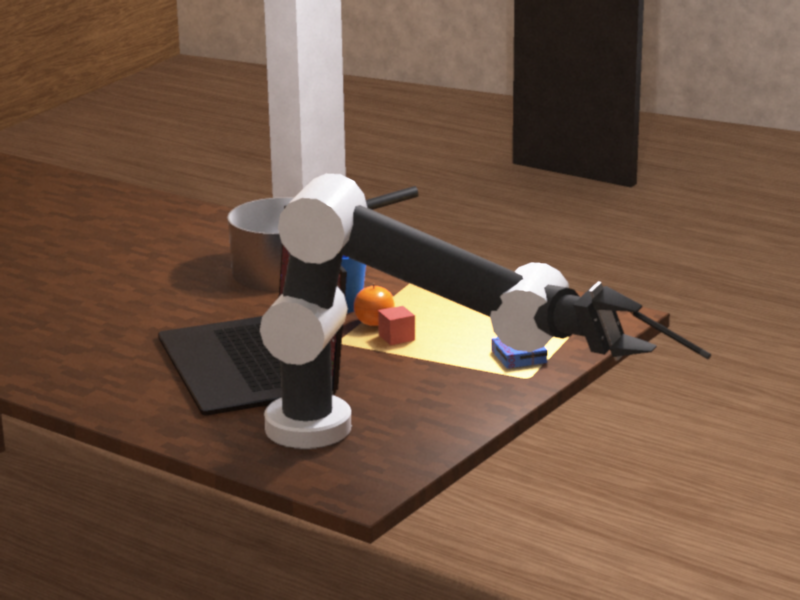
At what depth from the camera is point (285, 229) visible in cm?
256.8

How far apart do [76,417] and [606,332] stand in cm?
85.7

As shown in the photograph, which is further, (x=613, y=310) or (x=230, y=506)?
(x=230, y=506)

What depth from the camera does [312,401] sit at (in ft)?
8.833

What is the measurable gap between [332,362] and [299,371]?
0.632 ft

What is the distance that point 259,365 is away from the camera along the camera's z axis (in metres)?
2.948

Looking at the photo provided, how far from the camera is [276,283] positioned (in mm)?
3271

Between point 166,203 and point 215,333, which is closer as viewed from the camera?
point 215,333

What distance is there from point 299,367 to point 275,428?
106 millimetres

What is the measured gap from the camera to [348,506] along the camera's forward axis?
2.529 m

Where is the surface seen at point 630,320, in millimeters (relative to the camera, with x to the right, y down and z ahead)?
(408, 36, 3130)

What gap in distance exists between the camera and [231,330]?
10.109 ft

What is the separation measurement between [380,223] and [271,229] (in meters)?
0.863

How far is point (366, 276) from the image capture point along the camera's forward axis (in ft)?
10.954

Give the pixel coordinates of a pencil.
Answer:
[672,334]

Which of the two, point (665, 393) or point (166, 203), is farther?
point (665, 393)

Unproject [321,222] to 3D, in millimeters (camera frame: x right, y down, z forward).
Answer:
(-113, -112, 2548)

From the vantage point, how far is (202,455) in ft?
8.792
